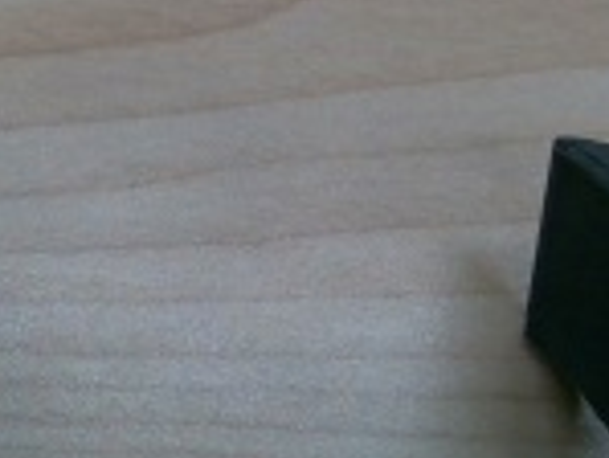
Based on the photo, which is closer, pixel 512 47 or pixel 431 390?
pixel 431 390

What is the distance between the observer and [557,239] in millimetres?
92

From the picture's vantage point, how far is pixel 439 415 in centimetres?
10.8

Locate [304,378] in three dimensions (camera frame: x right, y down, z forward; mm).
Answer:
(-1, 17, 106)

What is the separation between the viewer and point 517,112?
12.6cm

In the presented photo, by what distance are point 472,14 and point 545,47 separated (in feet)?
0.036

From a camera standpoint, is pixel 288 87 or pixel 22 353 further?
pixel 288 87

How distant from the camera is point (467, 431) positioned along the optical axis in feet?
0.353

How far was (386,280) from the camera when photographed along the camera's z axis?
0.113m

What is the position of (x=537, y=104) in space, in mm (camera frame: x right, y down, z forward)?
(31, -17, 127)

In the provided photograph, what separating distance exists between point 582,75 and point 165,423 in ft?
0.245

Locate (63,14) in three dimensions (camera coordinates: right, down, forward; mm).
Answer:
(-34, -30, 120)

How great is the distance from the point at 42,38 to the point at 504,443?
77 millimetres

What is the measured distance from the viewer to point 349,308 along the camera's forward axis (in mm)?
110

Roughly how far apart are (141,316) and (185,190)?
17mm

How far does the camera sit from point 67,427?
99 millimetres

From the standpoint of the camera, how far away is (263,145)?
11.7cm

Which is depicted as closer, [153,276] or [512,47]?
[153,276]

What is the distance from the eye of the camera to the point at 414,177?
11.9cm
